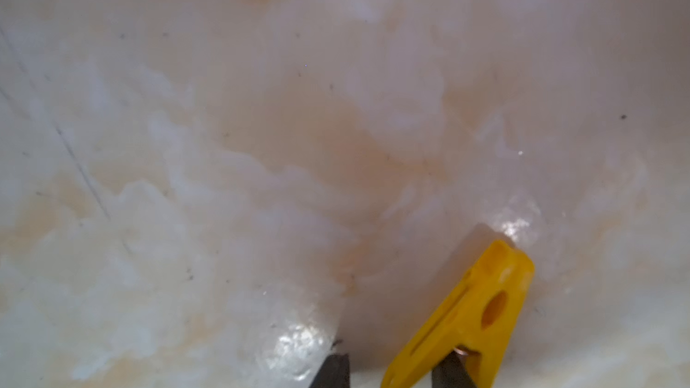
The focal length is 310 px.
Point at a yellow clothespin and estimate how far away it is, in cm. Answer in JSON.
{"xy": [472, 324], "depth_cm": 8.8}
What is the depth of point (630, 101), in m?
0.08
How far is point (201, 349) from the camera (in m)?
0.10
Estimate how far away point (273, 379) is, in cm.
10.3
